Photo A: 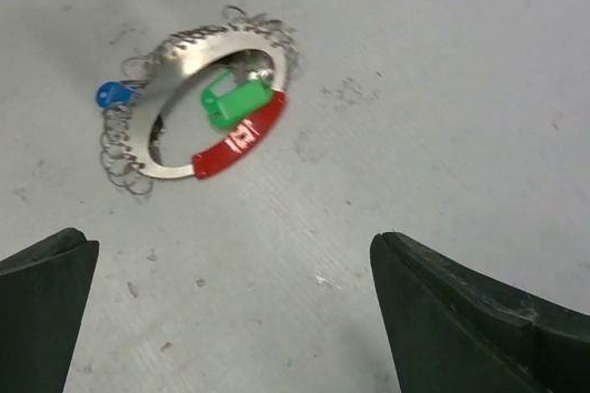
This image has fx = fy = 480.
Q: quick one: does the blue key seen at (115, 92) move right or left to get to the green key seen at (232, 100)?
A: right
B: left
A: A
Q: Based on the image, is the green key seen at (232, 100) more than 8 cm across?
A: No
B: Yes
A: A
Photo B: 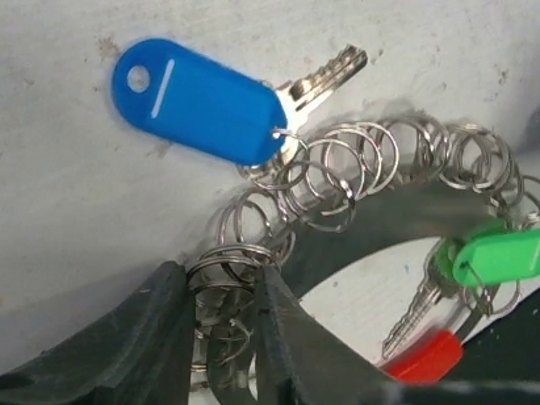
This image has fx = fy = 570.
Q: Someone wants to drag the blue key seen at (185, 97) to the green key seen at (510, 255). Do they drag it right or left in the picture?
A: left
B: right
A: B
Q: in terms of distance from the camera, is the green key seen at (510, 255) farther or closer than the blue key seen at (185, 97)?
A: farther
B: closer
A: A
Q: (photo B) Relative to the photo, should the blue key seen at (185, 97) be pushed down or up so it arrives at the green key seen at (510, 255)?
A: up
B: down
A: B
